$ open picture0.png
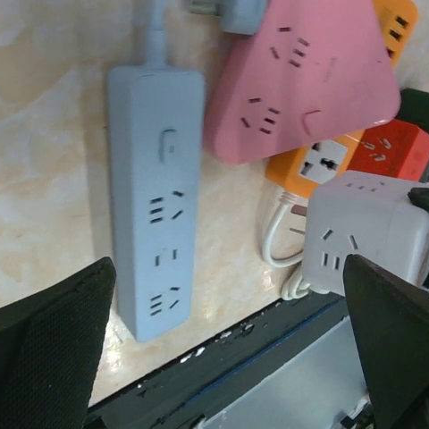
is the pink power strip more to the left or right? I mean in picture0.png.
Right.
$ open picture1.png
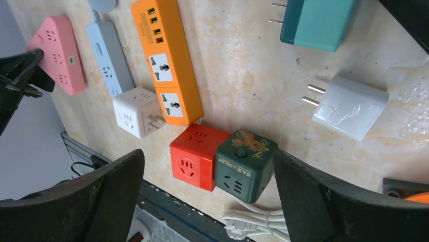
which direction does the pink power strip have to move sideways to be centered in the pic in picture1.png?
Right.
